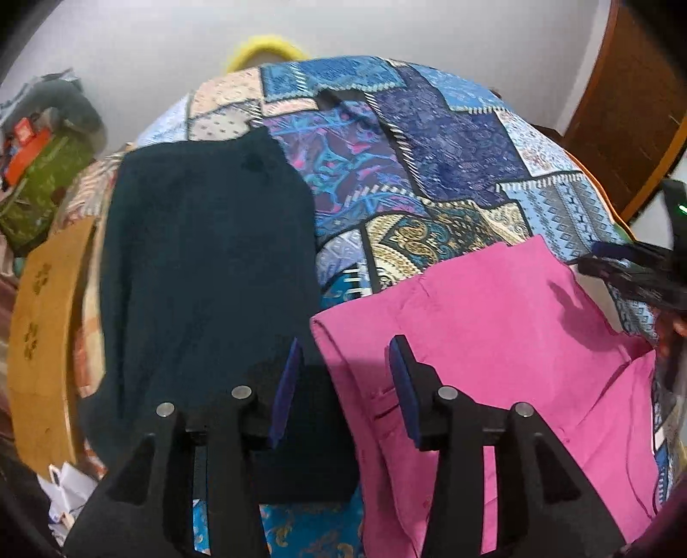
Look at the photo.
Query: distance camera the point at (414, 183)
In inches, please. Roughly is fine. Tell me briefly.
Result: Seen from the camera, the point at (414, 183) lies at a depth of 11 inches.
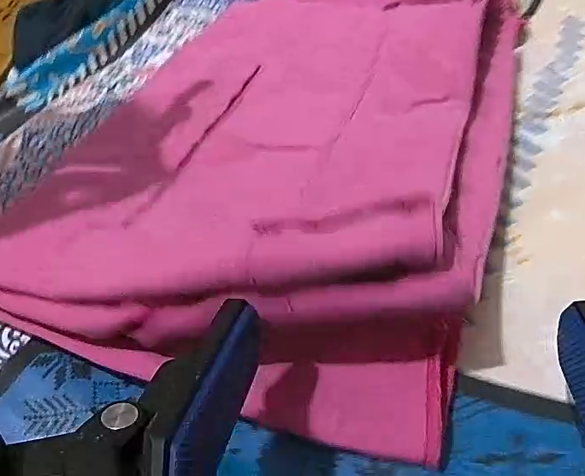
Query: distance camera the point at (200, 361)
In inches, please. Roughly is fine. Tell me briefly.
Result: Seen from the camera, the point at (200, 361) lies at a depth of 4 inches.
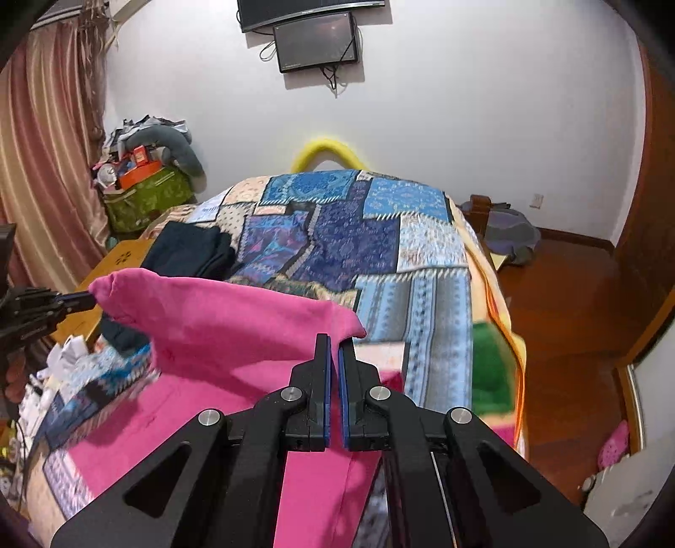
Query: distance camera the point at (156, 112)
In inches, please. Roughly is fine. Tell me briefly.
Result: Seen from the camera, the point at (156, 112) lies at a depth of 48 inches.
